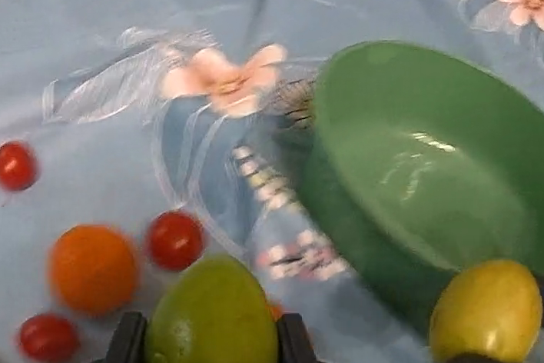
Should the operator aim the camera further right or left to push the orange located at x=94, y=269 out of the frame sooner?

Right

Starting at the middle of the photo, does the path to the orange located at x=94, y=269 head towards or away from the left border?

Towards

